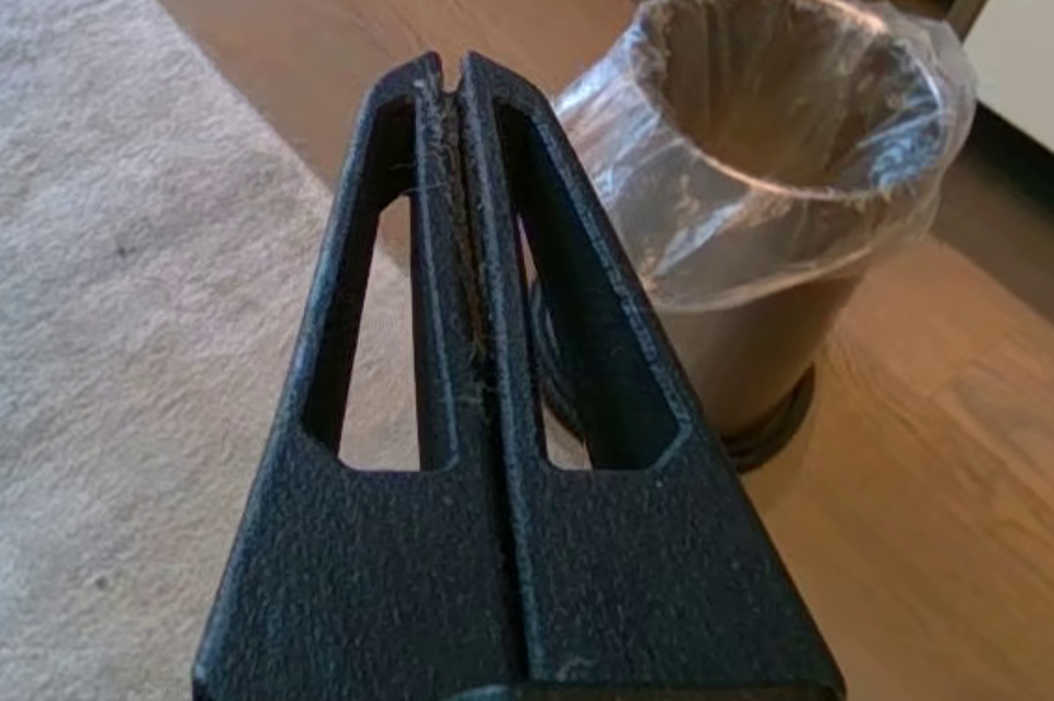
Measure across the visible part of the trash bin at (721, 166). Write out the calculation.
Actual size ≈ 19.8 cm
Edges: (583, 75), (871, 265)
Apparent size = sqrt((871 - 583)^2 + (265 - 75)^2) = 345 px
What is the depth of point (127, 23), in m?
1.212
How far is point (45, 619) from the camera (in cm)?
80.4
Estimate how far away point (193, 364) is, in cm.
94.3
